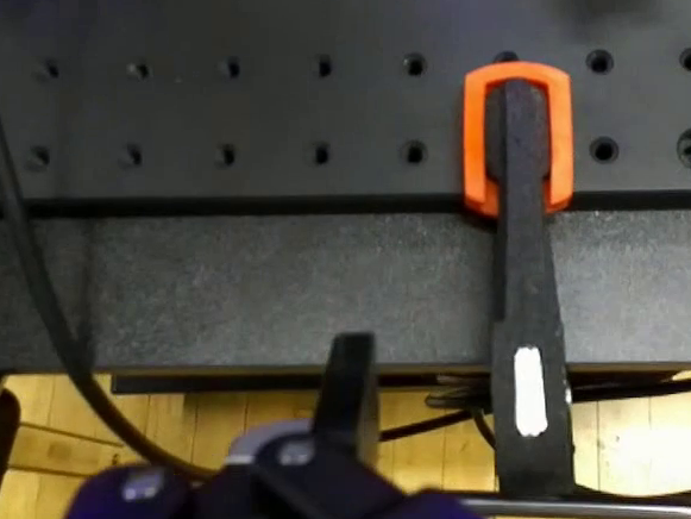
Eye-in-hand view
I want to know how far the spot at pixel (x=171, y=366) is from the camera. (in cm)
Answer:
23.9
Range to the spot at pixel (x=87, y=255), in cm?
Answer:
25.1
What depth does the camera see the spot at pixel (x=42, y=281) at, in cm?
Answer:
23.2
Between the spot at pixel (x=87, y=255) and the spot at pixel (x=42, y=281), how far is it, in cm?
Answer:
2.1
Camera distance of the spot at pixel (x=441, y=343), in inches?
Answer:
9.0
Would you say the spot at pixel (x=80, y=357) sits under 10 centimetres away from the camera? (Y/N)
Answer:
N
